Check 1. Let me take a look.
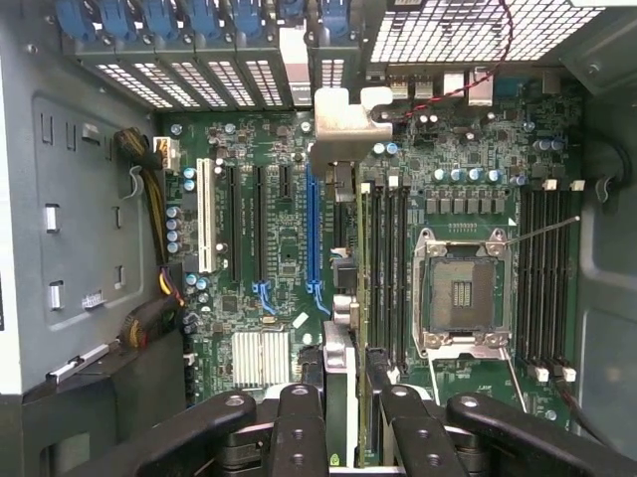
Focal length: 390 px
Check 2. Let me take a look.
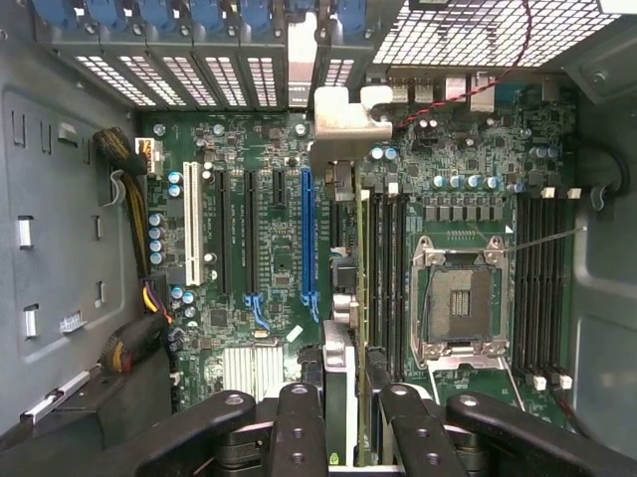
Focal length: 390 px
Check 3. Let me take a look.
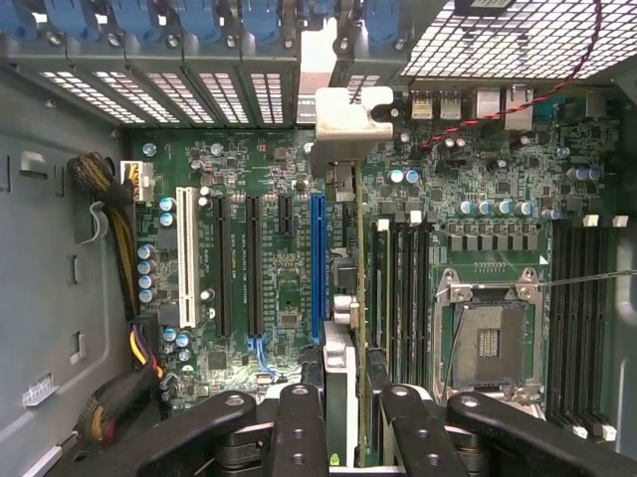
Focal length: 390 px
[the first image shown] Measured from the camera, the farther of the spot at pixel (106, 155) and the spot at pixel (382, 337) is the spot at pixel (382, 337).
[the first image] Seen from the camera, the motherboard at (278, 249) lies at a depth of 30.5 centimeters.
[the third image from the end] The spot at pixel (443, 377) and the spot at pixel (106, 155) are 28.8 centimeters apart.
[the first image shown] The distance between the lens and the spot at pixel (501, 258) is 30.1 centimeters.
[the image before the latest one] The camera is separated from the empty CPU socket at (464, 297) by 29.7 centimeters.
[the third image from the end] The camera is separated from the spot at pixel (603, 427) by 27.8 centimeters.
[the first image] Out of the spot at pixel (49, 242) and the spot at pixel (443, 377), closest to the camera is the spot at pixel (49, 242).
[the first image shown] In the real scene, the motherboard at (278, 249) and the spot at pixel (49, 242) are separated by 15.4 centimeters, point to point.
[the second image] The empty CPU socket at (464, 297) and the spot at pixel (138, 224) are 24.2 centimeters apart.
